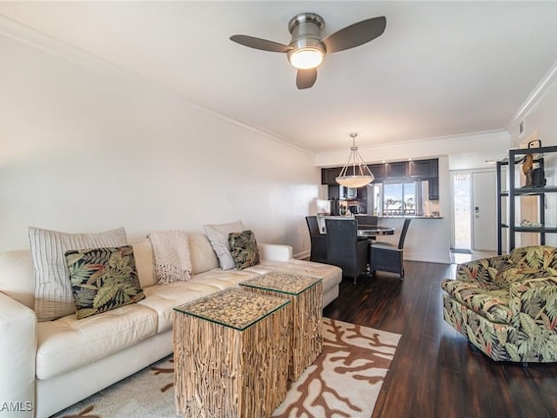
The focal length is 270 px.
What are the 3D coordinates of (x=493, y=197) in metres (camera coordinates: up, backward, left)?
(0.28, -6.94, -5.45)

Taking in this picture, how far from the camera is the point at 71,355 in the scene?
153 cm

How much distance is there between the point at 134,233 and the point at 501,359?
3404 mm

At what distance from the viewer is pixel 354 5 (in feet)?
6.07

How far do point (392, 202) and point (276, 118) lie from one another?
4.23m

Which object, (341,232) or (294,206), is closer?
(341,232)

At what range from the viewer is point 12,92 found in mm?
2118

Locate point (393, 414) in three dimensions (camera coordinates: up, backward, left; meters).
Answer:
(-1.18, -1.58, -0.66)

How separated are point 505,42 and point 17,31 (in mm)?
3908

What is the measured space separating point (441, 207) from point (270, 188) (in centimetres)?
360

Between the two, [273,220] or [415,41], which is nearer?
[415,41]

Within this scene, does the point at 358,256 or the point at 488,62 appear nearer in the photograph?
the point at 488,62

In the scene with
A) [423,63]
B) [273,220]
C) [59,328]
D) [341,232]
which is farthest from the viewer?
[273,220]

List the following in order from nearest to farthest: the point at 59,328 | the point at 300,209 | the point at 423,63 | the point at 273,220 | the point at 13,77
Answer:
the point at 59,328, the point at 13,77, the point at 423,63, the point at 273,220, the point at 300,209

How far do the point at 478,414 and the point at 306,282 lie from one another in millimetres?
1272

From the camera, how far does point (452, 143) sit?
539cm

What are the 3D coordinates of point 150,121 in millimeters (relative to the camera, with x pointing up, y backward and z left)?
(980, -3065, 1428)

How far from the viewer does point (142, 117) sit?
2.98 m

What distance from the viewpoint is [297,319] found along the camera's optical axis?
1974 mm

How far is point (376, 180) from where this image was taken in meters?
6.86

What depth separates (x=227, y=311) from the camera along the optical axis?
1.58 meters

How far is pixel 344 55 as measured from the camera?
8.14ft

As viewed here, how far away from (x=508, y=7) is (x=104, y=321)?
11.2 feet
